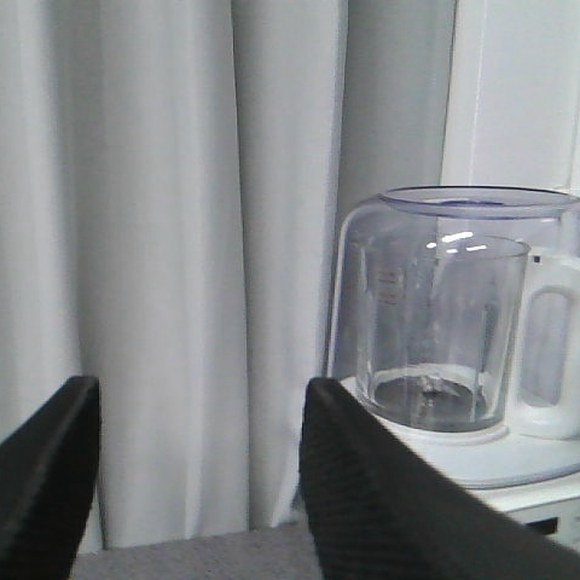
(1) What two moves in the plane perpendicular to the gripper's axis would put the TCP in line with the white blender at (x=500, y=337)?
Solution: right by 24.9 cm and down by 15.9 cm
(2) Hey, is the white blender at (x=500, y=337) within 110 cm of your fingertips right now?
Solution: yes
